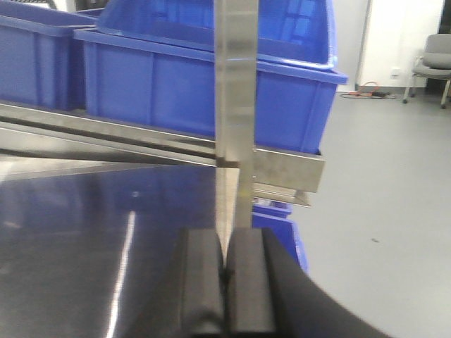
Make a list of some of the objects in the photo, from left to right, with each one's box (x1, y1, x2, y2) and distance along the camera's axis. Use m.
blue plastic bin: [0, 0, 95, 110]; 0.618 m
blue plastic bin: [75, 30, 346, 154]; 0.619 m
blue plastic bin: [97, 0, 337, 70]; 0.867 m
metal post: [214, 0, 259, 227]; 0.493 m
blue plastic bin: [252, 213, 309, 273]; 1.018 m

